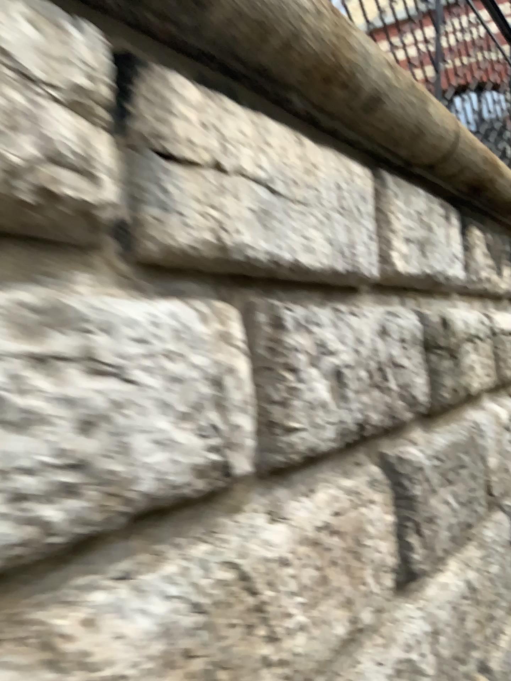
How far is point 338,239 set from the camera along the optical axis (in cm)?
142

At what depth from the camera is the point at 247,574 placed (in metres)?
1.02

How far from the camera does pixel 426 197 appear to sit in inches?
81.0

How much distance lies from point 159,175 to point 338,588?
932mm

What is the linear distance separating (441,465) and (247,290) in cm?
111

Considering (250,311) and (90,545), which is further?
(250,311)

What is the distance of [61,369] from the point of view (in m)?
0.76

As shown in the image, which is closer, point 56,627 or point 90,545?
point 56,627

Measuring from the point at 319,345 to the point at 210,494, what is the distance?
0.41 meters

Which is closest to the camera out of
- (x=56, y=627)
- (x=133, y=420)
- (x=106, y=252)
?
(x=56, y=627)

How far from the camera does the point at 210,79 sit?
1.20 metres

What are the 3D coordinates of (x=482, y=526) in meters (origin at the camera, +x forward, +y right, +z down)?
(2.06, 0.82, 0.70)

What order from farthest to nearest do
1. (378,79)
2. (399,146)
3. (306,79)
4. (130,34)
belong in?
(399,146) → (378,79) → (306,79) → (130,34)

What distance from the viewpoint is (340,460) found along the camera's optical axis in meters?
1.47

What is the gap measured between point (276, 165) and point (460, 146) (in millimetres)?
1091

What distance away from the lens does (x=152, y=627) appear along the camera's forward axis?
0.81 m

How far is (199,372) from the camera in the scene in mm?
983

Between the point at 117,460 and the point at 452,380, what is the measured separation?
1.59 metres

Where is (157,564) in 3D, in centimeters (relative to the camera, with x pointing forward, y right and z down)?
(91, -15, 37)

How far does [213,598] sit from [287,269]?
2.23ft

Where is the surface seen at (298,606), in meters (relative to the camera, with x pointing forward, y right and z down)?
(1.11, 0.08, 0.53)

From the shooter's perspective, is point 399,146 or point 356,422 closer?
point 356,422

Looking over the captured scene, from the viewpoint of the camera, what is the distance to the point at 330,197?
4.60 feet
